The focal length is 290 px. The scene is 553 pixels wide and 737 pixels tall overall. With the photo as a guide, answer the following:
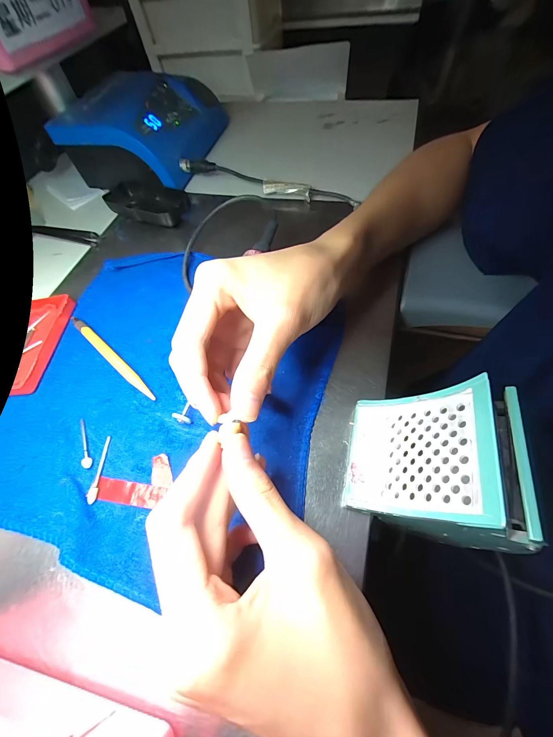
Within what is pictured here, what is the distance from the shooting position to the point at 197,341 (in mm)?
157

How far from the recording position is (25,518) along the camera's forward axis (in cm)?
19.7

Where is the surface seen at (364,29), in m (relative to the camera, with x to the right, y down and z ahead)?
(0.261, -1.007, 0.865)

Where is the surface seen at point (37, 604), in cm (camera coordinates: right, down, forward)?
(-14.5, 14.3, 17.7)

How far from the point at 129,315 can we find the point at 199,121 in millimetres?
353

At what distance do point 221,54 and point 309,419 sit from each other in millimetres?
1066

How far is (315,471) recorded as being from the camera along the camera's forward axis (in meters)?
0.20

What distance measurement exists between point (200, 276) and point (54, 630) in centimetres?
22.3

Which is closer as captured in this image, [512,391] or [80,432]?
[512,391]

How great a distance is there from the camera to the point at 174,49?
805 mm

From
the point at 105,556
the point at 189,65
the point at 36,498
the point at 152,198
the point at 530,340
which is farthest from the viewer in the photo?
the point at 189,65

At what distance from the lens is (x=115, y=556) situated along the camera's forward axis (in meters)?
0.18

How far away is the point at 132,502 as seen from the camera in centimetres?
19.7

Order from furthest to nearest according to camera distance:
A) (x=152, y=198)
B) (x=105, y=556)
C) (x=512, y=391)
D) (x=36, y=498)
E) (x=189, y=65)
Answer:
(x=189, y=65)
(x=152, y=198)
(x=36, y=498)
(x=105, y=556)
(x=512, y=391)

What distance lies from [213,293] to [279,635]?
15.5 centimetres

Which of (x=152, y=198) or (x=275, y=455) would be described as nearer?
(x=275, y=455)

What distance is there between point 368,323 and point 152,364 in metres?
0.20

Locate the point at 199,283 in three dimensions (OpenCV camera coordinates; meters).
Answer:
(-0.044, -0.048, 0.166)

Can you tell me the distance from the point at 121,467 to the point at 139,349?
0.11 meters

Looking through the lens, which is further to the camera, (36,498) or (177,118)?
(177,118)

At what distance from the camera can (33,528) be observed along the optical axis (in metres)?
0.19

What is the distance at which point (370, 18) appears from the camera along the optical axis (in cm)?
82.8

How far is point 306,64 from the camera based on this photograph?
0.54 meters
